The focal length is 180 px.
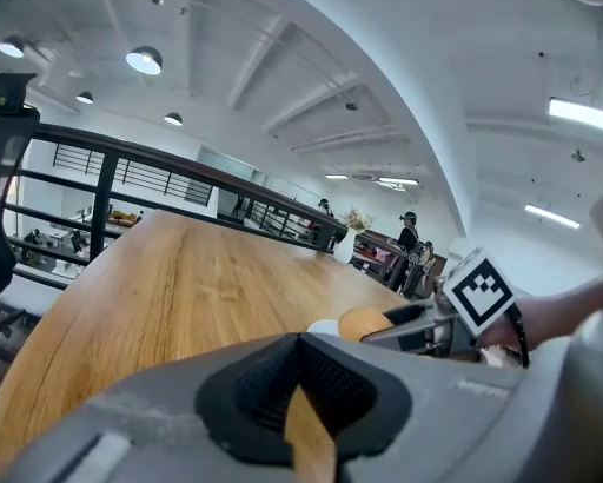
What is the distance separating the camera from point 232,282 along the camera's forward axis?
0.328 meters

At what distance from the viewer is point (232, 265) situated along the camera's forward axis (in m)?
0.400

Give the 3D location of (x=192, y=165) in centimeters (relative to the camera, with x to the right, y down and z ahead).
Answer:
(-46.9, -33.2, 65.5)

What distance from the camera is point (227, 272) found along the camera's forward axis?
0.357 m

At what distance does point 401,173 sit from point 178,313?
554.1 centimetres

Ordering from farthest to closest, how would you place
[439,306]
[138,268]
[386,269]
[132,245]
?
[386,269] → [132,245] → [138,268] → [439,306]

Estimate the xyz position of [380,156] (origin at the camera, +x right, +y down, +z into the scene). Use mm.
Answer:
(2171, -2300, 4356)

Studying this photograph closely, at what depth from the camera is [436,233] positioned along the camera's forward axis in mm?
4388

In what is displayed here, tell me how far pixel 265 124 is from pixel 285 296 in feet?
21.210

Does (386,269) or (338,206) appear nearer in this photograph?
(386,269)

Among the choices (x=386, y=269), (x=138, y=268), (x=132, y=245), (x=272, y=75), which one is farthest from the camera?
(x=272, y=75)

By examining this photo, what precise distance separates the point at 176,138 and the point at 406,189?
284.34 inches

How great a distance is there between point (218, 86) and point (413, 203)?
21.710 ft

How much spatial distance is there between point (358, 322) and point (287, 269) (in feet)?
1.077

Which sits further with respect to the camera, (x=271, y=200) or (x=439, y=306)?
(x=271, y=200)

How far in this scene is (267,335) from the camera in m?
0.229

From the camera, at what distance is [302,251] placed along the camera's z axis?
0.872 meters

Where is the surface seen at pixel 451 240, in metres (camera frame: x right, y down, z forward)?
(4.038, -0.011, 4.034)

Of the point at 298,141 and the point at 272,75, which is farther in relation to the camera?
the point at 298,141

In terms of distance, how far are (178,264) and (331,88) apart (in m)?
3.759

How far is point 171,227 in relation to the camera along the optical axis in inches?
17.83

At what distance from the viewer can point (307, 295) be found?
41.3 cm

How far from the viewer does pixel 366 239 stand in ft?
4.288
